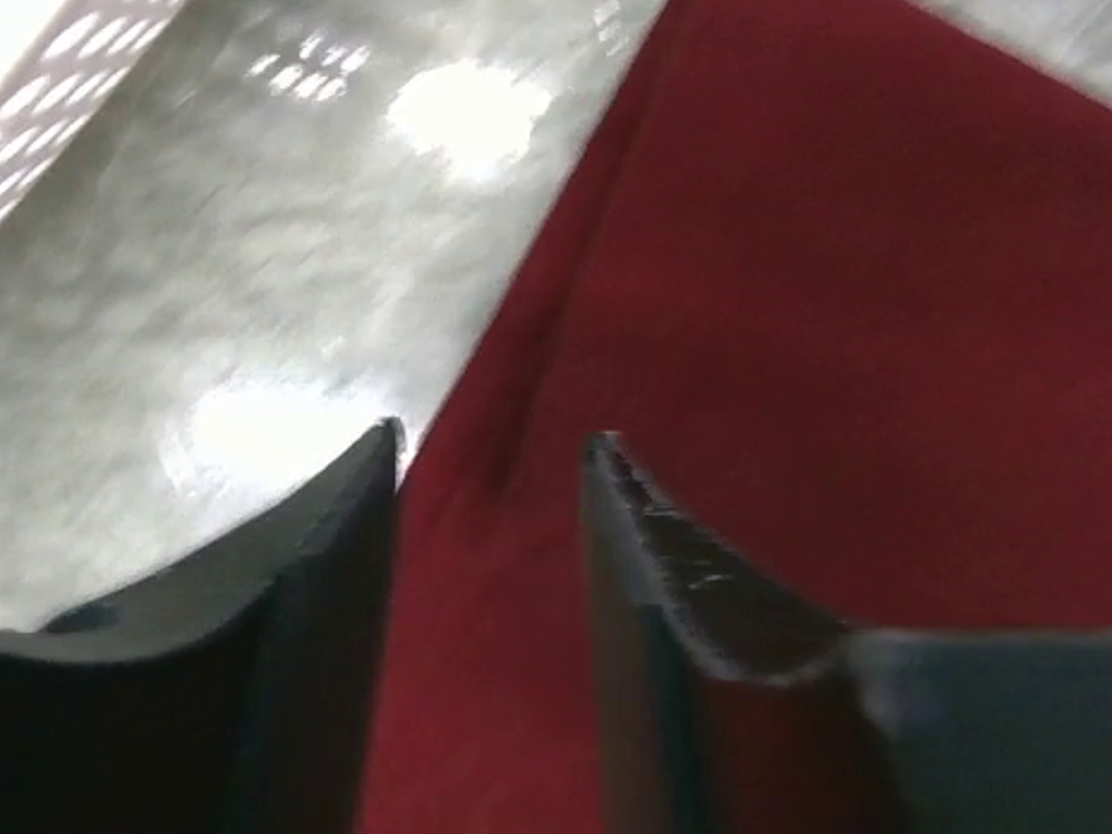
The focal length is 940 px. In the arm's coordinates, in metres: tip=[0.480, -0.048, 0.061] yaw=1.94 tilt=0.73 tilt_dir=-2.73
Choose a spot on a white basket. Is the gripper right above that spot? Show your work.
White basket: pixel (15, 1)
Spot straight below the gripper: (505, 401)
Error right in the image ≈ -0.048 m
Error up in the image ≈ 0.061 m
Image right, in the arm's axes = (cos(yaw), sin(yaw)) = (cos(1.94), sin(1.94)) = (-0.361, 0.933)
Image up, in the arm's axes = (-sin(yaw), cos(yaw)) = (-0.933, -0.361)
Move = error right × image right + error up × image up = -0.048 × (-0.361, 0.933) + 0.061 × (-0.933, -0.361) = (-0.040, -0.067) m
Goal = tip + move = (0.480, -0.048) + (-0.040, -0.067) = (0.440, -0.115) m
Length of the move = √((-0.040)² + (-0.067)²) = 0.078 m
Lined up (within 0.02 m)? 0.078 ≥ 0.02, so no
